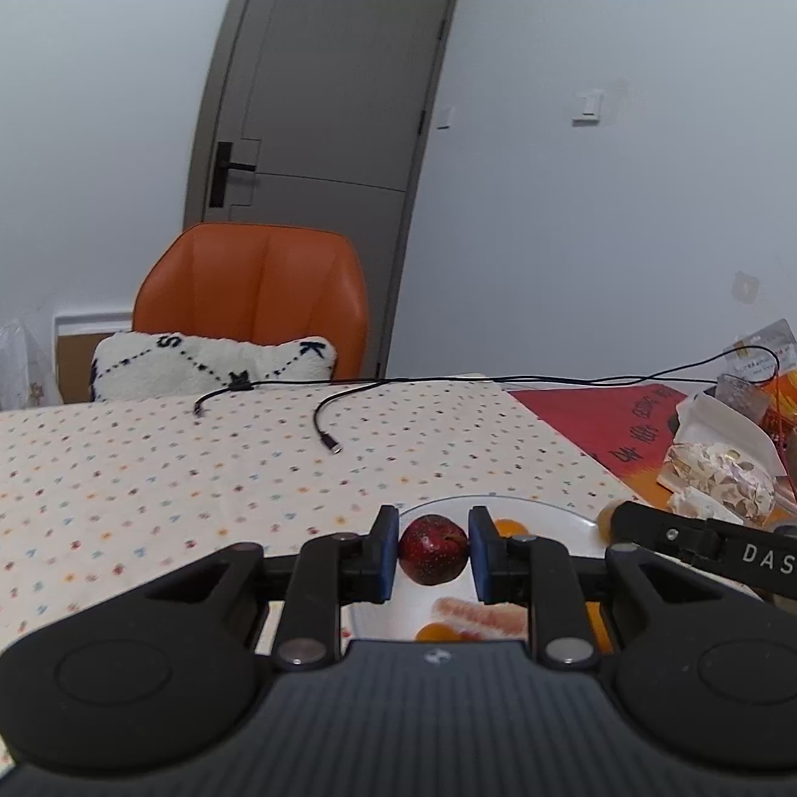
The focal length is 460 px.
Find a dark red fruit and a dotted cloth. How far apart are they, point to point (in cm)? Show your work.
Dark red fruit: at (431, 543), depth ≈ 13.5 cm
Dotted cloth: at (77, 504), depth ≈ 26.0 cm
Gap in the image plane ≈ 27.2 cm
Depth gap = 26.0 - 13.5 = 12.5 cm
Straight-line distance = √(gap in the image plane² + depth gap²) = √(27.2² + 12.5²) = 29.9 cm
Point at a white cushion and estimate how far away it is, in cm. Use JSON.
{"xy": [131, 363], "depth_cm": 66.2}
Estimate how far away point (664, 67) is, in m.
0.743
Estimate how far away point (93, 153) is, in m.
0.997
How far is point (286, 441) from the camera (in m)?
0.412
